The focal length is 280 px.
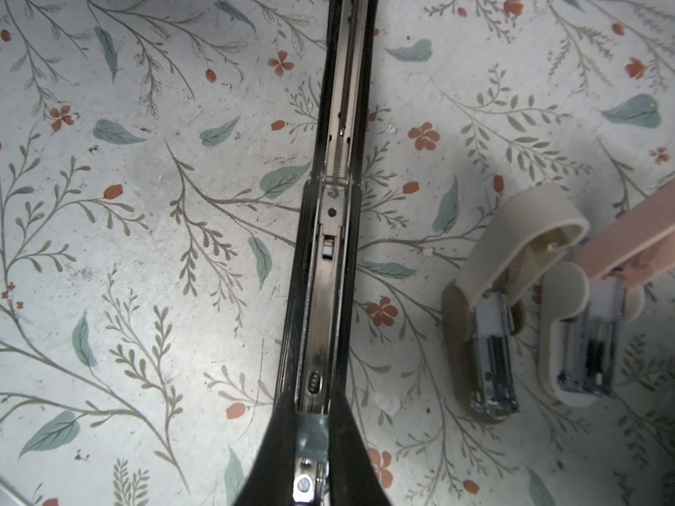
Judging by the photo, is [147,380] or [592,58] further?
[592,58]

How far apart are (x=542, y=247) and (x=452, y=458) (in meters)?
0.115

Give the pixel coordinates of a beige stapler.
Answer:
[515,232]

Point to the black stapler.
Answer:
(329, 270)

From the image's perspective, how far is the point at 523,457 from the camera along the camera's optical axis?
0.158 meters

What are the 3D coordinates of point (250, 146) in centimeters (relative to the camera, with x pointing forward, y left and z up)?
(15.9, 5.1, 5.8)

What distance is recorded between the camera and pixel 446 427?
6.13 inches

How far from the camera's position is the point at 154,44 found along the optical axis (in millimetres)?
159

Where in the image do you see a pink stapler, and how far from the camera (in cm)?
[641,228], 12.1 cm

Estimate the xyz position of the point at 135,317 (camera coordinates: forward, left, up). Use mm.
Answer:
(147, 111, -33)

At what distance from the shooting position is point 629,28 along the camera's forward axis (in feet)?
0.592

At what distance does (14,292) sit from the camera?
143 mm

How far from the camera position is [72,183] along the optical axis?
0.150m

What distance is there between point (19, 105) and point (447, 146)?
253 millimetres

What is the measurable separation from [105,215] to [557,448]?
0.884 feet

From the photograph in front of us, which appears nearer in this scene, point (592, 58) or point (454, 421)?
point (454, 421)

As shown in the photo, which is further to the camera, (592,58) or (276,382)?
(592,58)

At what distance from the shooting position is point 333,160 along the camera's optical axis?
13.7 centimetres

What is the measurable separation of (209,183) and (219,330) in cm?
7.7

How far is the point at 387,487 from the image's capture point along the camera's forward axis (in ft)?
0.496
